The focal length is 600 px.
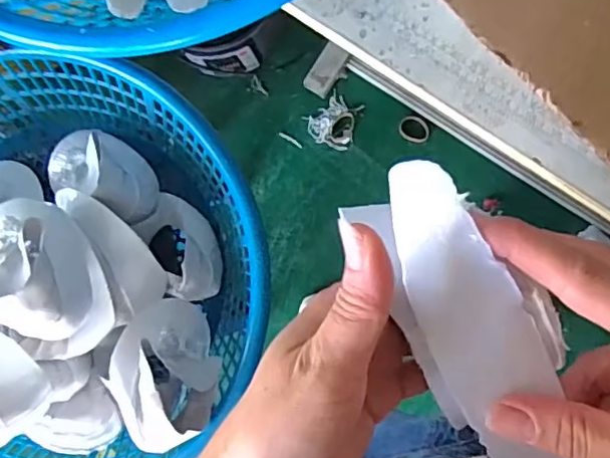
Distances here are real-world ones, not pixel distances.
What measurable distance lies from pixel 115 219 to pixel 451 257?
51.2 centimetres

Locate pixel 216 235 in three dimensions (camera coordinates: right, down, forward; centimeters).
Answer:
(-11.1, 0.9, 74.7)

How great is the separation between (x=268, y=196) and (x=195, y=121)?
22.51 inches

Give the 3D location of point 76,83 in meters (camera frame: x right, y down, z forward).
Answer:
(-0.261, -0.166, 0.689)

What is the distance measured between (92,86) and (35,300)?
271mm

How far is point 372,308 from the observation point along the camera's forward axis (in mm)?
211

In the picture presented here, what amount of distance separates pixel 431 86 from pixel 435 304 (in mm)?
324

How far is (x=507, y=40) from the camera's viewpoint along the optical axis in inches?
16.33

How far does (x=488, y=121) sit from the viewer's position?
0.512m

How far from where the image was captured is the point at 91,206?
65.9cm

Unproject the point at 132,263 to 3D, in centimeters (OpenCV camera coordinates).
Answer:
(-19.2, 3.9, 66.7)

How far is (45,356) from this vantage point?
2.049 feet

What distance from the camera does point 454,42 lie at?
0.510 meters

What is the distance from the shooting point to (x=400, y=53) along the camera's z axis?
0.515 m

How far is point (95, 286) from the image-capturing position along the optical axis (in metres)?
0.635

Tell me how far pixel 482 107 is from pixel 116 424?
0.529 metres

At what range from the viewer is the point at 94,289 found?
2.072 feet
